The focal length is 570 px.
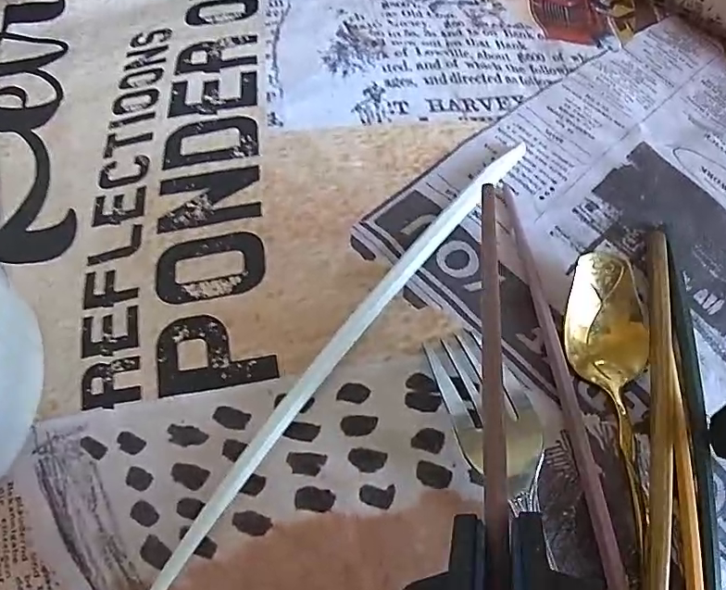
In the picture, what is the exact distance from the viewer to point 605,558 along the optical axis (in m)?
0.14

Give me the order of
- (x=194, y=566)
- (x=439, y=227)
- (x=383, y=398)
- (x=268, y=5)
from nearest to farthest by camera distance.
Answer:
1. (x=194, y=566)
2. (x=383, y=398)
3. (x=439, y=227)
4. (x=268, y=5)

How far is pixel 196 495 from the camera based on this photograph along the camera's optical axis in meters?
0.16

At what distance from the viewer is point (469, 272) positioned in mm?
201

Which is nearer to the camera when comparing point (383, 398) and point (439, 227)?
point (383, 398)

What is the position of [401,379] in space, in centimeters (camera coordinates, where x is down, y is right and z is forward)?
(2.7, 1.2, 17.9)

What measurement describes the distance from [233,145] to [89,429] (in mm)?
123

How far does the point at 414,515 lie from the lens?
15.6 cm

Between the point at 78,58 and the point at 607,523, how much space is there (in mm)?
327

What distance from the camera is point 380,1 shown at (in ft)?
0.96

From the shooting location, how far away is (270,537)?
0.499 feet

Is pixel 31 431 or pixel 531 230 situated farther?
pixel 531 230

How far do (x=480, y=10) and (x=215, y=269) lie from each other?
0.22m

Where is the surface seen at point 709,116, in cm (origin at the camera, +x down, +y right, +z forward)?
(-11.1, 18.8, 27.0)

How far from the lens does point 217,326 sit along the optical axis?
18.6 cm

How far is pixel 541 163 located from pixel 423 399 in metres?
0.12

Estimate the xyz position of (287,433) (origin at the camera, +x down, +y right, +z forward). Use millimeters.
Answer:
(41, -24, 168)

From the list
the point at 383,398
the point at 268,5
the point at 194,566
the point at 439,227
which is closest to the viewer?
the point at 194,566

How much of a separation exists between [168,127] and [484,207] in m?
0.14

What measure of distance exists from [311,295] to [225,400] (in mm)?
45

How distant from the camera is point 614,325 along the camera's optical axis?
17.8 cm

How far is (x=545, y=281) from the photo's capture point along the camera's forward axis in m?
0.20

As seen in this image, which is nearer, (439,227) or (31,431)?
(31,431)
